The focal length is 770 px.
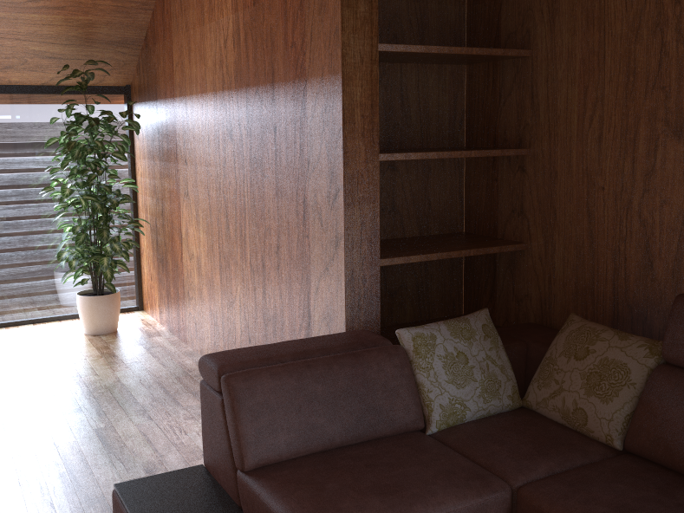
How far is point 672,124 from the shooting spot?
2.46 m

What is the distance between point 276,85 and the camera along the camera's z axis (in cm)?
307

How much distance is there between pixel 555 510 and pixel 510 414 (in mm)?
593

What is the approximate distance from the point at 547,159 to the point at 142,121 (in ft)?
9.66

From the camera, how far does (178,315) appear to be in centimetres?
465

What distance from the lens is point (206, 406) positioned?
239 centimetres

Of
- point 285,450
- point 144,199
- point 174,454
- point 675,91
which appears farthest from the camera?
point 144,199

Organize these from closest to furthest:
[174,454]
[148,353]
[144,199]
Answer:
[174,454] < [148,353] < [144,199]

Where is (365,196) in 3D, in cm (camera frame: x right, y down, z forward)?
(8, -21, 271)

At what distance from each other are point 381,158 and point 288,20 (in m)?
0.69

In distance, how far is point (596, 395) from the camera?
2.33 m

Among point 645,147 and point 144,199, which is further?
point 144,199

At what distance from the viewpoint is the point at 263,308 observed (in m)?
3.42

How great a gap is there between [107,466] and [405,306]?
4.53 feet

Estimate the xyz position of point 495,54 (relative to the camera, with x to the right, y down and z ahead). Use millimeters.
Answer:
(577, -762, 2891)

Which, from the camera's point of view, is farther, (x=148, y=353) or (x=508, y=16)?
(x=148, y=353)

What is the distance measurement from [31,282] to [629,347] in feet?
13.1

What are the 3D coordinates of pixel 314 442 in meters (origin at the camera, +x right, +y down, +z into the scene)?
(-0.08, 0.54, 2.24)

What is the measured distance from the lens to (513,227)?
10.4 feet

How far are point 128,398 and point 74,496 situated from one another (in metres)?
0.99

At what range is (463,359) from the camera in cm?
251

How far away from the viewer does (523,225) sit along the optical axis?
10.2 ft

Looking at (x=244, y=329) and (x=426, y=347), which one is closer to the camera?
(x=426, y=347)
